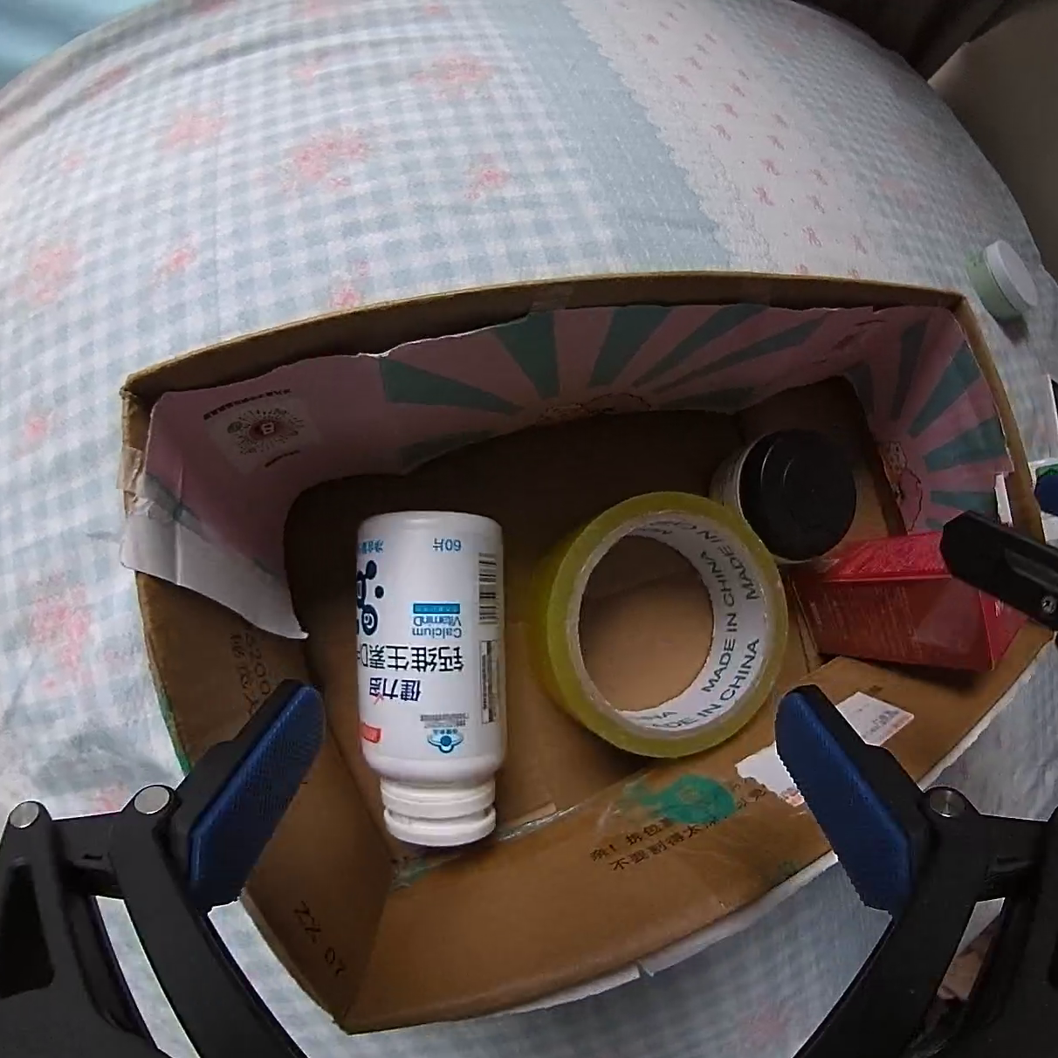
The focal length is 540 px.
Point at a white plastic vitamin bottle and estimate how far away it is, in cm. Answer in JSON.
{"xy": [432, 664], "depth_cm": 14.4}
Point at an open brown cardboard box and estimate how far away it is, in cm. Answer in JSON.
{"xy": [596, 926], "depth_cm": 11.2}
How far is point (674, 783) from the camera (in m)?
0.172
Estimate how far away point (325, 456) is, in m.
0.158
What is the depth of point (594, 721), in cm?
16.0
